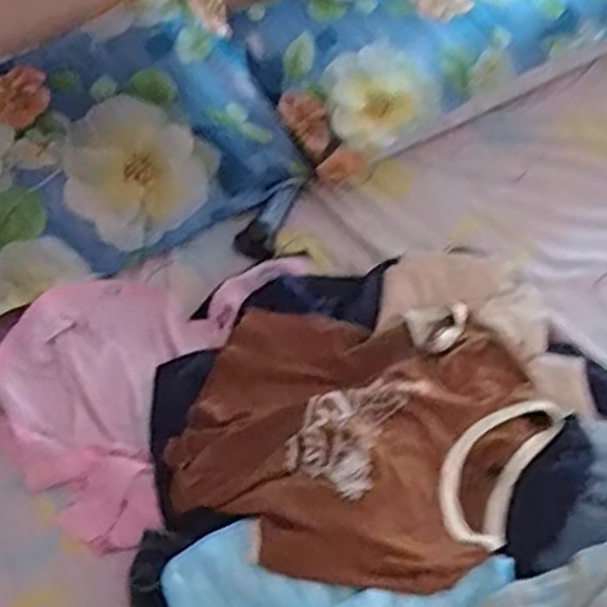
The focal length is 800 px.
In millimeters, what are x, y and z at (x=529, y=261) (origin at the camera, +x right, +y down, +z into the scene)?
(330, -62, 1200)

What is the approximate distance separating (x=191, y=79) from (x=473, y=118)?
0.46 m

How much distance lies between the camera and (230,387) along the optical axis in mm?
1007

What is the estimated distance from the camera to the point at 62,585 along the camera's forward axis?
89.1 cm

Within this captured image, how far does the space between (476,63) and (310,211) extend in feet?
1.23

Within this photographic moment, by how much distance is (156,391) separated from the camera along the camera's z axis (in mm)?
1018

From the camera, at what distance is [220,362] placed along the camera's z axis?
1.02 metres

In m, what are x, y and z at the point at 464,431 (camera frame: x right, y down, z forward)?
(0.173, 0.139, 0.885)

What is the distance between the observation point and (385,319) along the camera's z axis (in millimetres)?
1056

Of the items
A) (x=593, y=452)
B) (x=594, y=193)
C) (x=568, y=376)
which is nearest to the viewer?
(x=593, y=452)

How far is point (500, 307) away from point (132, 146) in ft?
1.84

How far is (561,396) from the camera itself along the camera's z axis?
99.0 centimetres

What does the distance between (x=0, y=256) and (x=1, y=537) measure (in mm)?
367

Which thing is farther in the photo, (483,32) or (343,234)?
(483,32)

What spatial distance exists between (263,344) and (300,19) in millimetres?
643

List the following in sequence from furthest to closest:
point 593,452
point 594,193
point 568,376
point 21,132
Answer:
point 594,193, point 21,132, point 568,376, point 593,452

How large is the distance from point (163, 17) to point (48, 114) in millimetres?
264

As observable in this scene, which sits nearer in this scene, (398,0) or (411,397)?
(411,397)

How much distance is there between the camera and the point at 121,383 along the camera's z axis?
39.11 inches

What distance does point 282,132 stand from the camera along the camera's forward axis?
1.25 meters

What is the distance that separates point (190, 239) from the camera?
3.907ft

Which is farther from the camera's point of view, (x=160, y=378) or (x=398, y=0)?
(x=398, y=0)

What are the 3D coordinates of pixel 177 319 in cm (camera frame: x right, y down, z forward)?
(-17.8, 2.2, 111.1)
